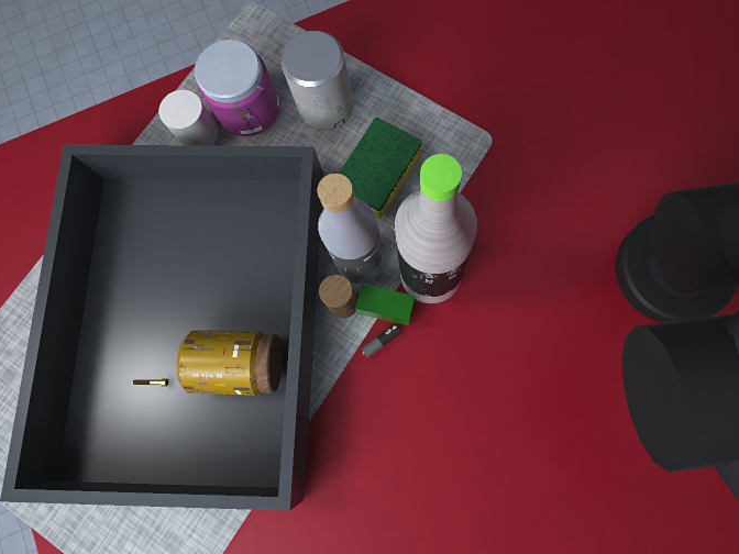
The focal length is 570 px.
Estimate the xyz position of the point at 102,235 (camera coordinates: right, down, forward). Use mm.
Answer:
(-339, -53, 746)

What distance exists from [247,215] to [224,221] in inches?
1.18

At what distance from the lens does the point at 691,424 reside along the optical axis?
34.7cm

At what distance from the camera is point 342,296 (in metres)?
0.630

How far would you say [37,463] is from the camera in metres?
0.645

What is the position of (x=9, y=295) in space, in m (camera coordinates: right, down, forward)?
(-0.452, 0.023, 0.743)

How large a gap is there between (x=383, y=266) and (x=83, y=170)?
386mm

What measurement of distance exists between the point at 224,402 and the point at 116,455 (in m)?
0.137

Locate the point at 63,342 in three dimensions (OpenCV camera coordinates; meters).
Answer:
(-0.356, 0.076, 0.685)

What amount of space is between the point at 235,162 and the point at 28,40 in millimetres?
1455

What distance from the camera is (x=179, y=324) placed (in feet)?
2.331

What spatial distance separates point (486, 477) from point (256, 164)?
0.457m

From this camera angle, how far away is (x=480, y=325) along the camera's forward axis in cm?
68.4

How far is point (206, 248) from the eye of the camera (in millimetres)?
731

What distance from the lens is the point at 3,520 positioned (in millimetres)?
1416

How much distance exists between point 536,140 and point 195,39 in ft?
4.298

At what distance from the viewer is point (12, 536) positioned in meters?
1.405

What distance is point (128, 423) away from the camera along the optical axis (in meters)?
0.687
